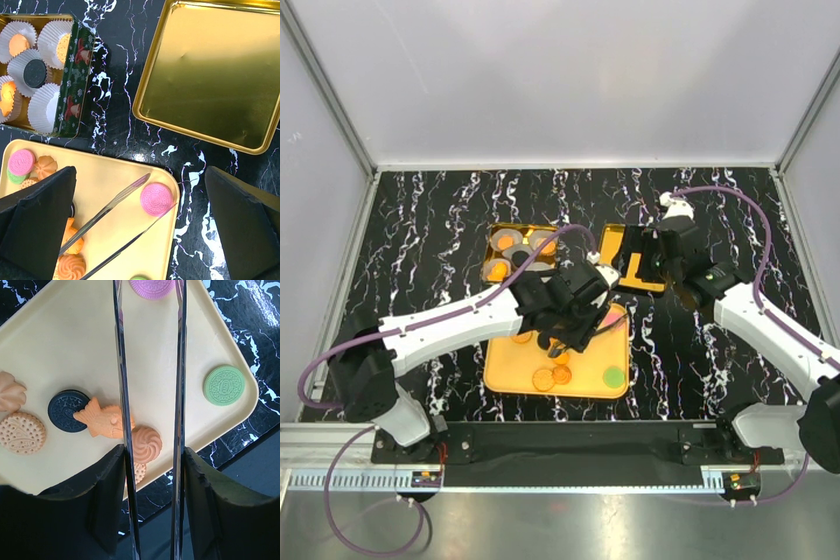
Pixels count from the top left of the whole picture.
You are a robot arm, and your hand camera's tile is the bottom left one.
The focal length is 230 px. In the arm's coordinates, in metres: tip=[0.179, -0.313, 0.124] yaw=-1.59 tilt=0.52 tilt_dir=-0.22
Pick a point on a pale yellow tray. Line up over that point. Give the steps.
Pale yellow tray: pixel (57, 344)
Going straight down, the gripper lands at: (144, 404)
Gap right in the image: about -0.084 m
Gap up in the image: about 0.062 m
Image right, in the arm's axes = (cos(yaw), sin(yaw)) = (cos(-1.59), sin(-1.59)) = (-0.019, -1.000)
Image up, in the arm's axes = (-sin(yaw), cos(yaw)) = (1.000, -0.019)
Move = gap right * image right + gap up * image up = -0.084 * (-0.019, -1.000) + 0.062 * (1.000, -0.019) = (0.064, 0.083) m
Target = tip + move = (0.179, -0.313) + (0.064, 0.083) = (0.243, -0.230) m
Length of the move = sqrt(0.064^2 + 0.083^2) = 0.105 m
Lined up to begin with (within 0.02 m)? 0.105 >= 0.02, so no
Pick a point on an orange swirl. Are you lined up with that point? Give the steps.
Orange swirl: pixel (146, 444)
Going straight down, the gripper lands at: (144, 404)
Gap right in the image: about 0.001 m
Gap up in the image: about -0.040 m
Image right, in the arm's axes = (cos(yaw), sin(yaw)) = (cos(-1.59), sin(-1.59)) = (-0.019, -1.000)
Image up, in the arm's axes = (-sin(yaw), cos(yaw)) = (1.000, -0.019)
Move = gap right * image right + gap up * image up = 0.001 * (-0.019, -1.000) + (-0.040) * (1.000, -0.019) = (-0.040, 0.000) m
Target = tip + move = (0.179, -0.313) + (-0.040, 0.000) = (0.139, -0.313) m
Length of the move = sqrt((-0.040)^2 + 0.000^2) = 0.040 m
Lined up (within 0.02 m)? 0.040 >= 0.02, so no
